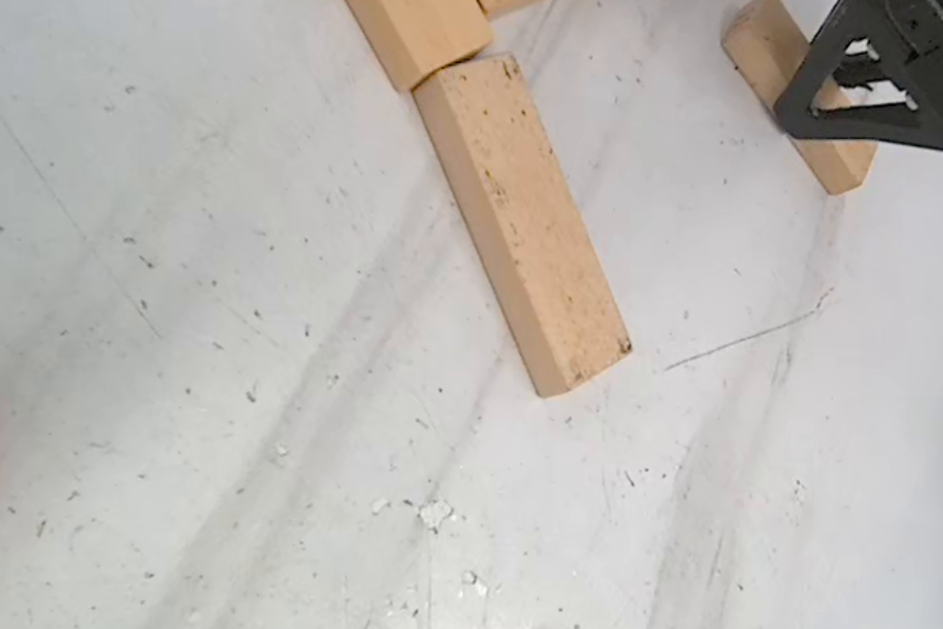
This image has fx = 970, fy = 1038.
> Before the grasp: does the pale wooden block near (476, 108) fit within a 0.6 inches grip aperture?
No
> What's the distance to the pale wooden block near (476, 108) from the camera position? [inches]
The distance between the lens and the pale wooden block near (476, 108) is 10.4 inches.
